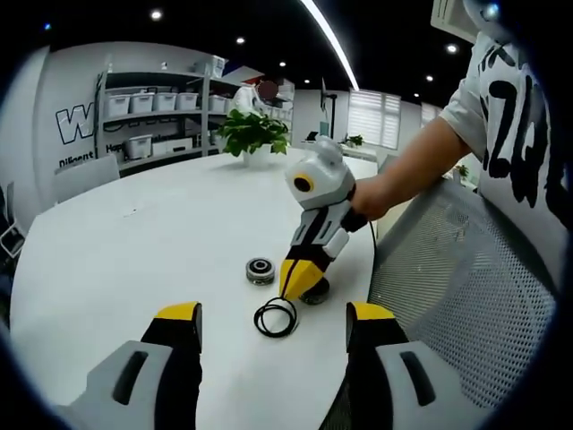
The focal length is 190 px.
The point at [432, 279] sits 0.171 m from the camera.
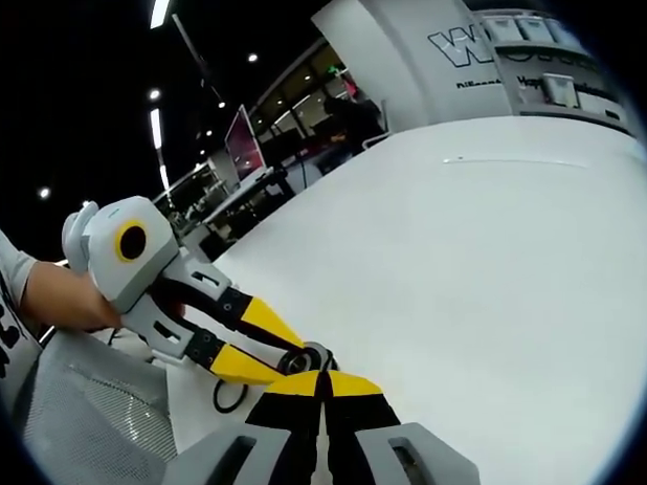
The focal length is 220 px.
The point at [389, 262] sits 0.206 m from the camera.
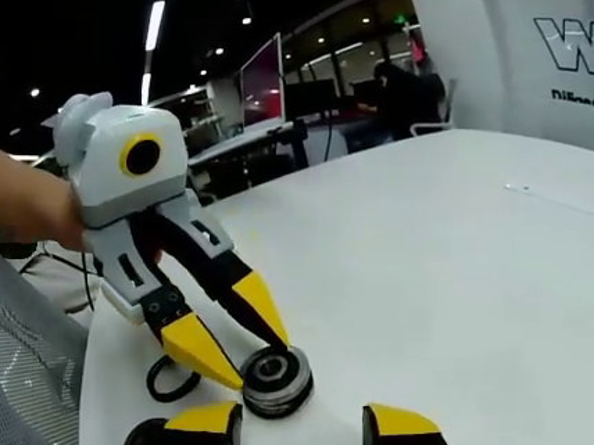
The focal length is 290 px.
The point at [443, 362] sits 0.142 m from the camera.
